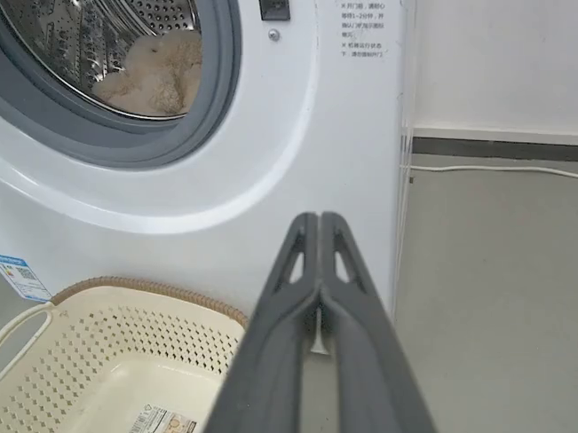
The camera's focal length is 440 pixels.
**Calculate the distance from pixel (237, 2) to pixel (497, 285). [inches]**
Estimated: 22.9 inches.

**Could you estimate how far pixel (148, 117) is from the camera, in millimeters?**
Its depth is about 538 millimeters.

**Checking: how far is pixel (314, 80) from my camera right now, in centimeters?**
About 33.2 centimeters.

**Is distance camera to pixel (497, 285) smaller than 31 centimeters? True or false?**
False.

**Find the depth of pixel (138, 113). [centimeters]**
59.5 centimeters from the camera.

